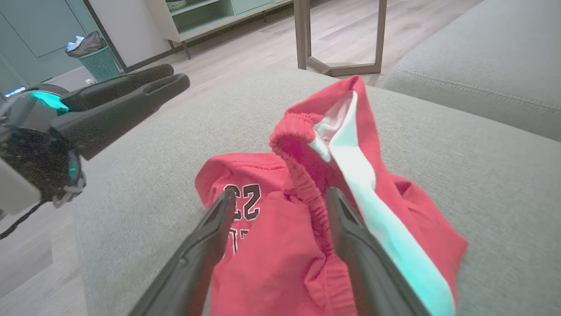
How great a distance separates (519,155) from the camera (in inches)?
8.67

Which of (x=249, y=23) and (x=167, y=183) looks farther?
(x=249, y=23)

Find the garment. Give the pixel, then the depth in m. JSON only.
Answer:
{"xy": [268, 259], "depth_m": 0.130}

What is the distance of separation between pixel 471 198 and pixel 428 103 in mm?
191

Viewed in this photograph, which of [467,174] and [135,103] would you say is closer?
[135,103]

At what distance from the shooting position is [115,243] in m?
0.239

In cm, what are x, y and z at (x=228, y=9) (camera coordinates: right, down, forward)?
(-45.8, -129.4, 203.9)

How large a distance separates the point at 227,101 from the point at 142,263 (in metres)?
0.300

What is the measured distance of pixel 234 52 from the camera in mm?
1880

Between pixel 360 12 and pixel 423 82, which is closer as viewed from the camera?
pixel 423 82

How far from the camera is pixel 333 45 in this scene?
1.631 m

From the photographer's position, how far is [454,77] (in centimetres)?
43.0

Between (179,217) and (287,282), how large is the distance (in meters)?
0.162

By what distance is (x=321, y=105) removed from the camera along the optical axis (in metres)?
0.147

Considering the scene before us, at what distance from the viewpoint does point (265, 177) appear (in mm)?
181

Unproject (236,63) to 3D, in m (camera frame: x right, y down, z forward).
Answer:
(-0.322, -0.686, 1.683)

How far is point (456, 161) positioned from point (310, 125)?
185 mm

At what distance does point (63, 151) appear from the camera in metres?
0.138
